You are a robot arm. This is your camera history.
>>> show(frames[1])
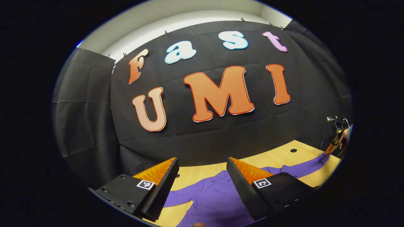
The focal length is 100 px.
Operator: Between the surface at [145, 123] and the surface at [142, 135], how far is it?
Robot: 13.1cm
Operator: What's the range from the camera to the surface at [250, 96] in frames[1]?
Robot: 55.7cm
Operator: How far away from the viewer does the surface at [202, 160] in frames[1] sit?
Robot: 71.1cm
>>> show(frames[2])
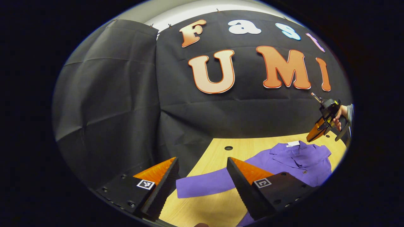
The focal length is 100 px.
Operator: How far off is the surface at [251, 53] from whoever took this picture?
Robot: 46.5cm
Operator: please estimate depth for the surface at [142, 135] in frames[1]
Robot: 71.3cm
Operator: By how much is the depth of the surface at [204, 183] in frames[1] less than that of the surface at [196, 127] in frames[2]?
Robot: 35.7cm
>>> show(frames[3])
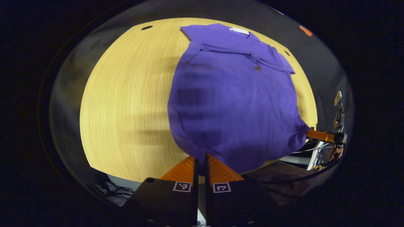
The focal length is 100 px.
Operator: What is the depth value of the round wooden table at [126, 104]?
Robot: 19.1cm
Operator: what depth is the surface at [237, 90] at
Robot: 23.2cm
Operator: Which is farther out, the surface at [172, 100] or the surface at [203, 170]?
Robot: the surface at [172, 100]
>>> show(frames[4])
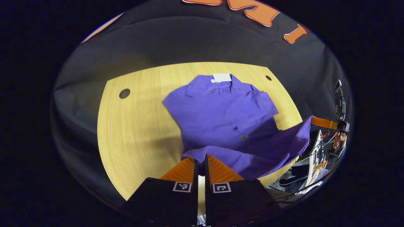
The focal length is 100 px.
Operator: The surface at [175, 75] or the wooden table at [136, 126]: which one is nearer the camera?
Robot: the wooden table at [136, 126]
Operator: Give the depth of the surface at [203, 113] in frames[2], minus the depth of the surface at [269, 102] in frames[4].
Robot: 33.4cm
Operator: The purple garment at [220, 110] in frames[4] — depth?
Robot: 38.8cm
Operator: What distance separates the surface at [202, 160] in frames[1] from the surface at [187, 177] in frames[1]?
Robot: 19.5cm
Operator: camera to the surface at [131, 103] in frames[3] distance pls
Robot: 19.4cm
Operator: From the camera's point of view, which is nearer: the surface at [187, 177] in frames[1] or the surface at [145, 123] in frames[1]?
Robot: the surface at [187, 177] in frames[1]
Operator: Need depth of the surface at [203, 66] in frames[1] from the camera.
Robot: 57.0cm
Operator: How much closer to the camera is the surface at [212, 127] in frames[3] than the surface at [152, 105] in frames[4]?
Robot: 15.5cm
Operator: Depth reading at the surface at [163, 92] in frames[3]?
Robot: 21.0cm
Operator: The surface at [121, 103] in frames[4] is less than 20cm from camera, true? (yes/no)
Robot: no
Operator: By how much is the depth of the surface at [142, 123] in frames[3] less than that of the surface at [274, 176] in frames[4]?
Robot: 8.9cm
